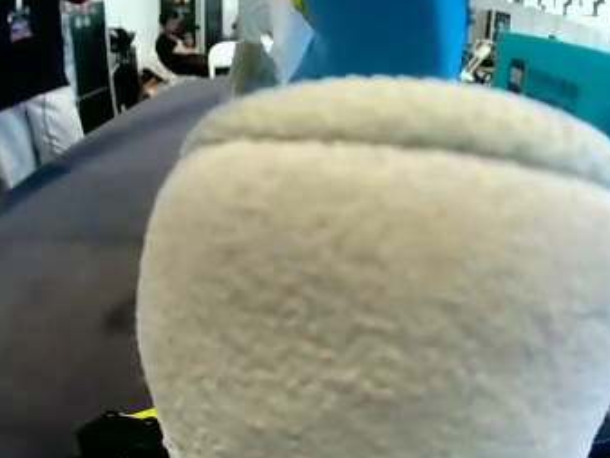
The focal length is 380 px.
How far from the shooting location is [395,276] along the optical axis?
3.7 centimetres

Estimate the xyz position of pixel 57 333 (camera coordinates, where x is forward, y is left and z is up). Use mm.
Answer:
(167, 135, -52)

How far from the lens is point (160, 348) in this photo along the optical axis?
0.046 metres

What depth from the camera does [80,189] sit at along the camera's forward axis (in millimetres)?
326

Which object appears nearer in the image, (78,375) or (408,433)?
(408,433)

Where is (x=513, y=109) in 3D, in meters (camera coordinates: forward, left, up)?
(0.037, -0.023, 0.014)

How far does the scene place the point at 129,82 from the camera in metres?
3.039

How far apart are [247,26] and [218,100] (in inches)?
104.81

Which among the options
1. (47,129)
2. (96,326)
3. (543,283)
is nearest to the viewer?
(543,283)

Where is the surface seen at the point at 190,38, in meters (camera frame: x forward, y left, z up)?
(3.918, 1.377, 2.204)

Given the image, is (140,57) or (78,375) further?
(140,57)

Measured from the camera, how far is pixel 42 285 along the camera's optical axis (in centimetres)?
20.2

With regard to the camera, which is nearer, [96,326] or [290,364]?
[290,364]

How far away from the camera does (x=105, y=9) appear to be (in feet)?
8.133

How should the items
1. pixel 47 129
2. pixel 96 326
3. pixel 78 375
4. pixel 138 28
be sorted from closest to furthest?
pixel 78 375 < pixel 96 326 < pixel 47 129 < pixel 138 28

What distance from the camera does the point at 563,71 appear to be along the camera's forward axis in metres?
0.348

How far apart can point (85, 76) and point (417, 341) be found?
3.088 metres

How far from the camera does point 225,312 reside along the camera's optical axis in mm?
42

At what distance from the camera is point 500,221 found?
3.5 cm

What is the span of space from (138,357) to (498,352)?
161mm
